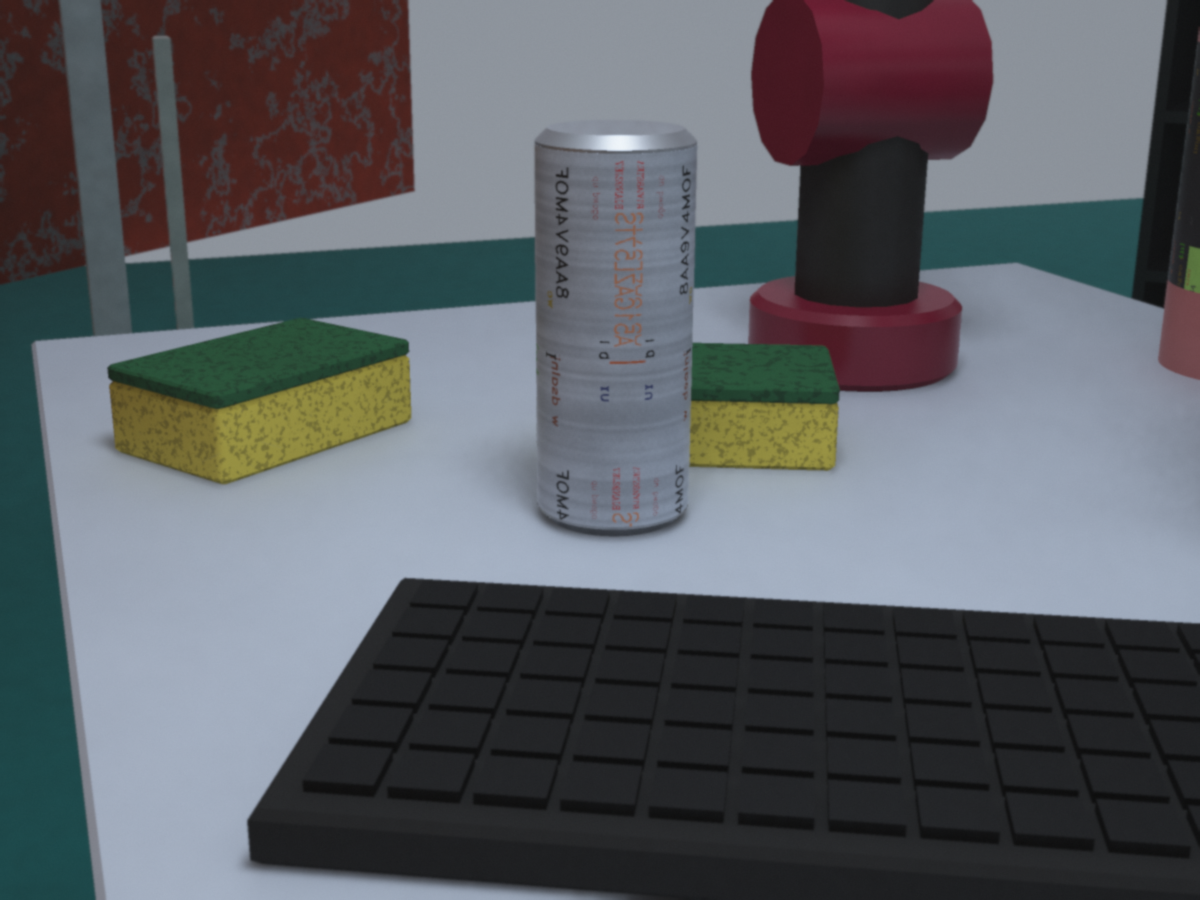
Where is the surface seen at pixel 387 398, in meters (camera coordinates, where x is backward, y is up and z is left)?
(-0.619, 0.021, 0.087)

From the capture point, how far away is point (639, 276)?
482 mm

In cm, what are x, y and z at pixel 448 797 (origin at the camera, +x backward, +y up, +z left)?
(-32.7, -7.5, 3.3)

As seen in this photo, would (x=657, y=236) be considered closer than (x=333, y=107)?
Yes

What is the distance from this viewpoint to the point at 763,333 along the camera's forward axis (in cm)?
69.8

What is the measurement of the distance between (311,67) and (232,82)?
16.20 inches

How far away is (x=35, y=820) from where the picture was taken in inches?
67.18

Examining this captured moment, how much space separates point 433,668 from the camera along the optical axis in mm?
383

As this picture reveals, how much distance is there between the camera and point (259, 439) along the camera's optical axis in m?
0.567

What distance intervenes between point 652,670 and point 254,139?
508.0cm

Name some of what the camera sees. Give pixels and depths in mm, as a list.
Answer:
- can [614, 323]: 486 mm

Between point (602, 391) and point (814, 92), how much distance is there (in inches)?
8.69

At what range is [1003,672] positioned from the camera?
1.258 feet

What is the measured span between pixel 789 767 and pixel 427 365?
16.46 inches

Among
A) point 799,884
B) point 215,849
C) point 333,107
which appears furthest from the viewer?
point 333,107

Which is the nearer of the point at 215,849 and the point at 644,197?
the point at 215,849

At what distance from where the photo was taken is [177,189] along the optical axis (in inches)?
132.87

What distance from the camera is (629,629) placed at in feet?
1.327
